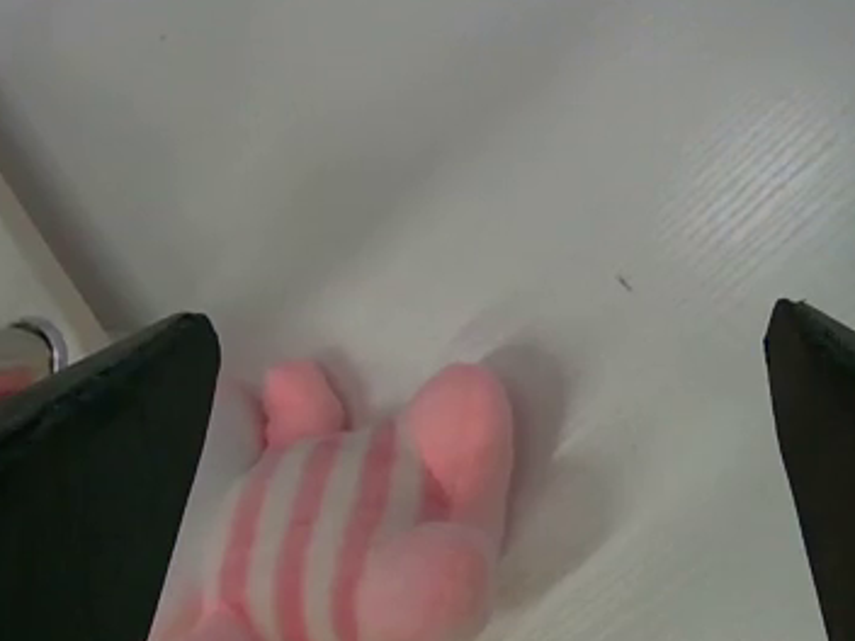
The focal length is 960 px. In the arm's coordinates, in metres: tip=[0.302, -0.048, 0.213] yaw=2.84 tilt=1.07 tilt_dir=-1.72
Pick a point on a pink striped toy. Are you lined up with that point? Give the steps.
Pink striped toy: at (358, 542)
Going straight down, the gripper lands at: (663, 357)
Error right in the image ≈ -0.081 m
Error up in the image ≈ -0.053 m
Image right, in the arm's axes = (cos(yaw), sin(yaw)) = (cos(2.84), sin(2.84)) = (-0.955, 0.297)
Image up, in the arm's axes = (-sin(yaw), cos(yaw)) = (-0.297, -0.955)
Move = error right × image right + error up × image up = -0.081 × (-0.955, 0.297) + (-0.053) × (-0.297, -0.955) = (0.093, 0.027) m
New position = tip + move = (0.302, -0.048) + (0.093, 0.027) = (0.395, -0.021) m
Distance to move = √(0.093² + 0.027²) = 0.097 m
Lined up (within 0.02 m)? 0.097 ≥ 0.02, so no
